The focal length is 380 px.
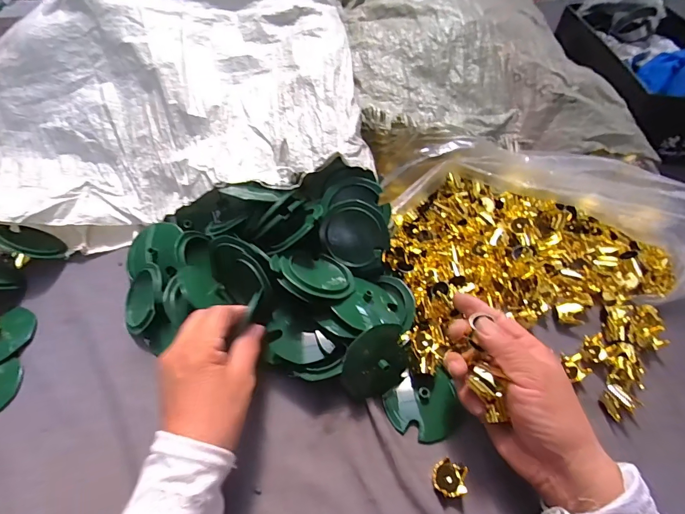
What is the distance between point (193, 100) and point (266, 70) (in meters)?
0.11

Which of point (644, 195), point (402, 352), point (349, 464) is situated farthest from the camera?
point (644, 195)

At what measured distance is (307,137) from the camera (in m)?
0.44

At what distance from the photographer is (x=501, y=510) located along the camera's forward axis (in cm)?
31.2

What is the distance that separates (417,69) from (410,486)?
19.53 inches

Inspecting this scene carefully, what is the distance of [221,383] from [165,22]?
49.7 centimetres

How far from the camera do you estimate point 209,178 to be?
42.2 centimetres

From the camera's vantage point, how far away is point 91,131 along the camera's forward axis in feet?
1.64

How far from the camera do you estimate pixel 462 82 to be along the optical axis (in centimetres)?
50.6

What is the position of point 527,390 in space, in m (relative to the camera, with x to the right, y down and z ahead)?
(0.132, 0.095, 0.268)

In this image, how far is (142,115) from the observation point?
497mm

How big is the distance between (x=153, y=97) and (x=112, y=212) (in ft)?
0.52

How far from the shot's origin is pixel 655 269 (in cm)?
45.0

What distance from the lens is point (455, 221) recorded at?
0.46 m

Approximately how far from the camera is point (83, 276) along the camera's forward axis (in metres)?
0.46

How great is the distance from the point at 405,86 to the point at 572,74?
0.24 m

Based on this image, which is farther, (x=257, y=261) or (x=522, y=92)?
(x=522, y=92)

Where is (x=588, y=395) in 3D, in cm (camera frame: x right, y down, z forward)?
(24.3, 13.7, 37.2)

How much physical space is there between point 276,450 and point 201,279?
0.18m

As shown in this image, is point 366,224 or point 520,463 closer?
point 520,463

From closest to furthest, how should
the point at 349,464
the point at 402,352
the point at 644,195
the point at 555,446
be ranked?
the point at 555,446 < the point at 349,464 < the point at 402,352 < the point at 644,195

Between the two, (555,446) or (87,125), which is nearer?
(555,446)

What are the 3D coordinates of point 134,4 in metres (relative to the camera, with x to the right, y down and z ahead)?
(-0.278, -0.337, 0.503)
